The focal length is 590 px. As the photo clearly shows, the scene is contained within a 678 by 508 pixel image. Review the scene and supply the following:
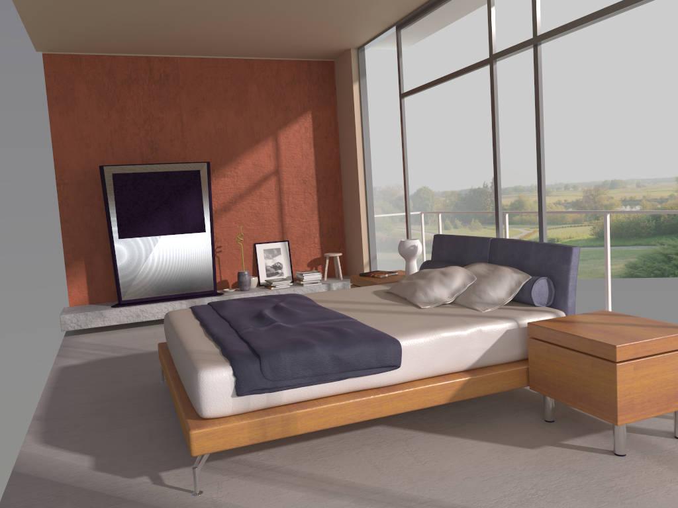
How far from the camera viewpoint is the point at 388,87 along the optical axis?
948 inches

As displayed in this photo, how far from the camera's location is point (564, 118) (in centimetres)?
2212

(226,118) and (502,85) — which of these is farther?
(502,85)

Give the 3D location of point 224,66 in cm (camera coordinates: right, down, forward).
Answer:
(-141, -233, 727)

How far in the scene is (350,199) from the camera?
7699mm

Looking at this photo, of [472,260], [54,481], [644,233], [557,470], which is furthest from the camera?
[644,233]

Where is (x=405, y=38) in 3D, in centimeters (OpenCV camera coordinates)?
(79, -255, 693)

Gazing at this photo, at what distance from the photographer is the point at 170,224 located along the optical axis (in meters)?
6.74

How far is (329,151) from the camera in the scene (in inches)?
309

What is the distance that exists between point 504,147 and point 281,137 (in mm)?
17121

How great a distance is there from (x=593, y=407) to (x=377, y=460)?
1.10 m

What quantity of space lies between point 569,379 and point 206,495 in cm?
189

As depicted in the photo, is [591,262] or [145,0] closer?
[145,0]

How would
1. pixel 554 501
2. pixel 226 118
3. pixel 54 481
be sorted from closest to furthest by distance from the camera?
pixel 554 501
pixel 54 481
pixel 226 118

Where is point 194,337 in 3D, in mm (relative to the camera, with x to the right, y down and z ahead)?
(-847, 489, 3452)

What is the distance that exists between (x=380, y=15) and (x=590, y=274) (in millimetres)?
19086

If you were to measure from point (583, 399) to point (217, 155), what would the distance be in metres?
5.52

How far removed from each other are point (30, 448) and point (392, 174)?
21857mm

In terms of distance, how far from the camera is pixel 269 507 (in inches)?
101

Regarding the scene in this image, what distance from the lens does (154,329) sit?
6.58 meters

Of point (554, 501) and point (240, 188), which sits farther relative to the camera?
point (240, 188)

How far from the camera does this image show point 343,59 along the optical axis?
7498 millimetres

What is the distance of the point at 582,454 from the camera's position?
113 inches
